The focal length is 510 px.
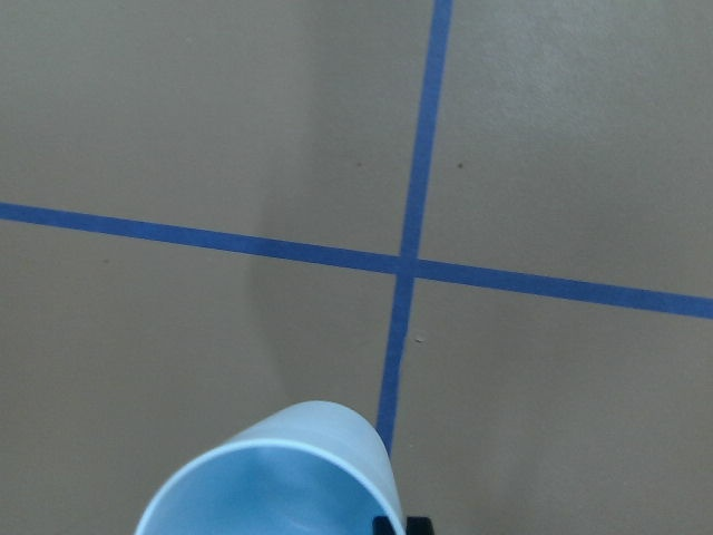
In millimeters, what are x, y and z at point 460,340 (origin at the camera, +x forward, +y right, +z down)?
(272, 55, 40)

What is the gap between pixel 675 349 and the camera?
0.842 feet

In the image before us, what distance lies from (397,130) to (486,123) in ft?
0.155

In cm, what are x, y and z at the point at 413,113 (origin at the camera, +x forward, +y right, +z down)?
(27.8, 3.1, -8.2)

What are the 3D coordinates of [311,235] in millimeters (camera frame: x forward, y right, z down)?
(285, -25, -17)

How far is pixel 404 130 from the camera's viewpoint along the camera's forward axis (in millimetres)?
278

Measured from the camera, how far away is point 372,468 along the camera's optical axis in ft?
0.595

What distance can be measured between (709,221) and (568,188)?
69 millimetres

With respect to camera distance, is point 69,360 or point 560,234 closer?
point 560,234

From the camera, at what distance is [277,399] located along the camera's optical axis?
288 mm

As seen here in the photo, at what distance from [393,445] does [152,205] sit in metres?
0.193

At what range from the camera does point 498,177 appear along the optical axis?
0.888 feet

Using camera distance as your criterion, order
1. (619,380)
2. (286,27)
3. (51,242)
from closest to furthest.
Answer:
(619,380), (286,27), (51,242)

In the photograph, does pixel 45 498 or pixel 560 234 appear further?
pixel 45 498

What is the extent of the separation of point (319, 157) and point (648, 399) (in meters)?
0.213

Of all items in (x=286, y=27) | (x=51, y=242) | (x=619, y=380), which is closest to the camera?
(x=619, y=380)

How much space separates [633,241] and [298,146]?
183mm

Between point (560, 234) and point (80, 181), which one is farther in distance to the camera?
point (80, 181)

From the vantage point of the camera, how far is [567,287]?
0.868 feet

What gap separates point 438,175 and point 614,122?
0.092m

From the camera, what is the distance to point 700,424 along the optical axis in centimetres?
25.4

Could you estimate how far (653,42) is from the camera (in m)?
0.260

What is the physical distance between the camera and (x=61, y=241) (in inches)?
12.12
